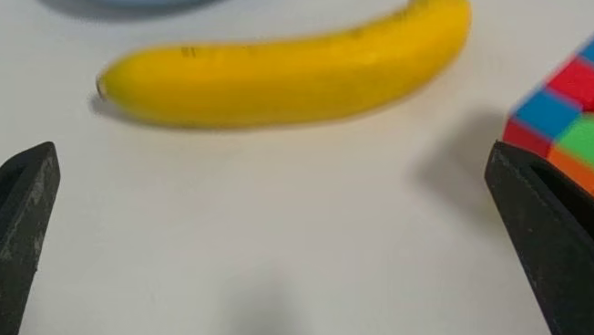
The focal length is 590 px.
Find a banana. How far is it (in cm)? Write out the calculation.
Position in the image: (323, 77)
Opposite edges: (130, 115), (470, 19)
Apparent span = √((470 − 130)² + (115 − 19)²) = 353 px
Physical span ≈ 17.0 cm
Distance from the camera = focal length × physical span ÷ apparent span = 590 × 17.0 ÷ 353 = 28.4 cm
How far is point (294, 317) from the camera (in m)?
0.23
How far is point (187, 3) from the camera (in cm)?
36.2
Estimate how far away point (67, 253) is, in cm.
26.7
